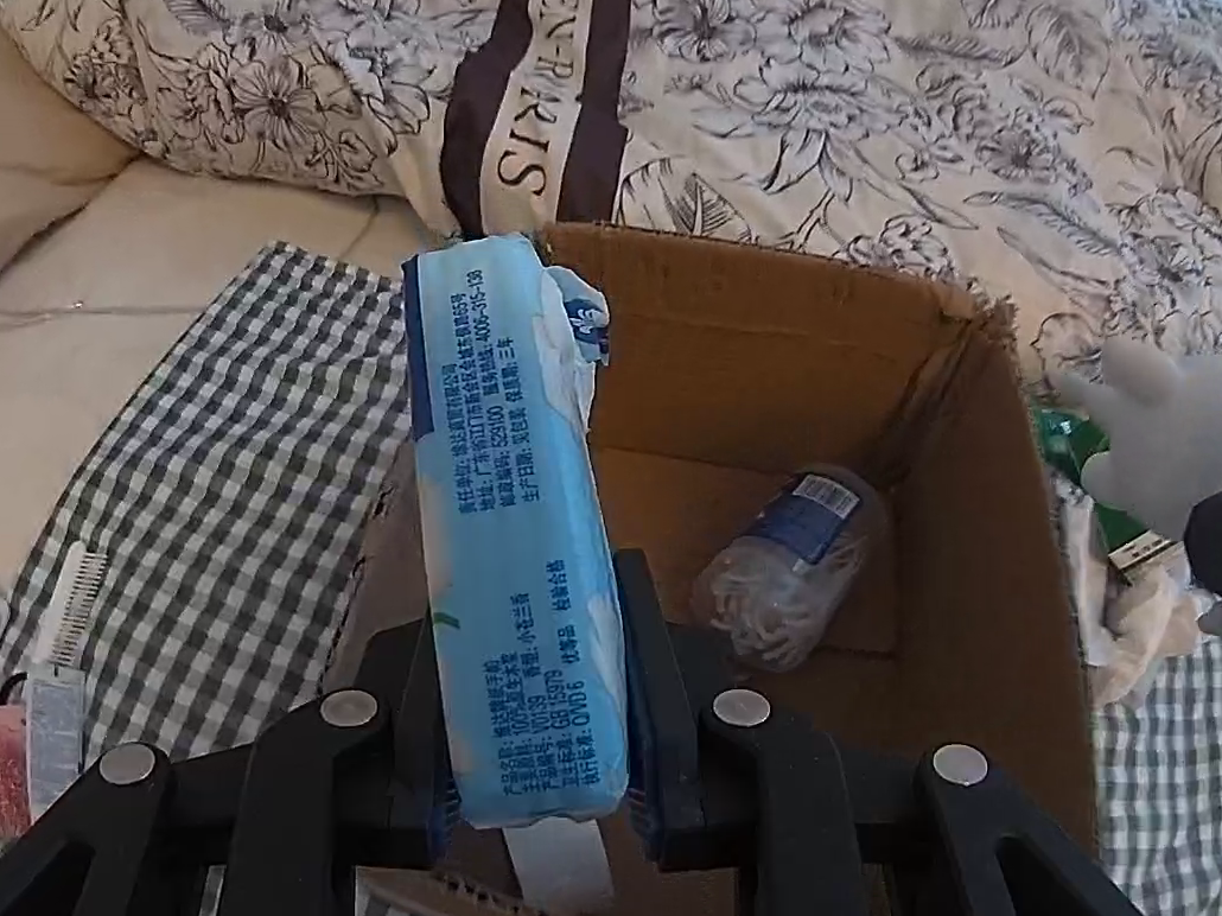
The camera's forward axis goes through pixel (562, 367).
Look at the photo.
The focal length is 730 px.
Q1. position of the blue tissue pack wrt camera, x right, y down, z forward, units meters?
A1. (-0.004, -0.007, 0.089)

